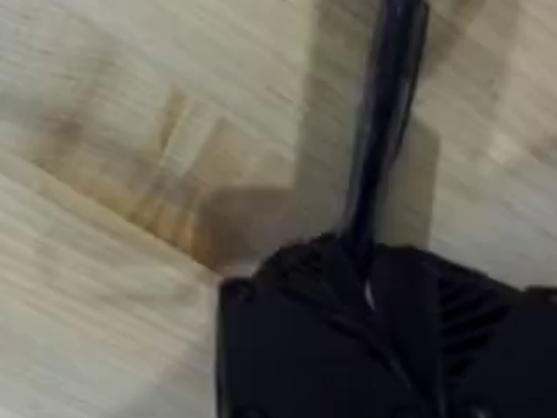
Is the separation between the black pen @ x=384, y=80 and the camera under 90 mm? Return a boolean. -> False
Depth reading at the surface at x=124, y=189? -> About 196 mm
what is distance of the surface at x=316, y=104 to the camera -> About 193 mm
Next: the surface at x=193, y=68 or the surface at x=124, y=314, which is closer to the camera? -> The surface at x=193, y=68
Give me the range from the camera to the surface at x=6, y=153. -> About 187 mm
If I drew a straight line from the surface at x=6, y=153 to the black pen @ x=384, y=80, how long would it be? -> About 117 mm
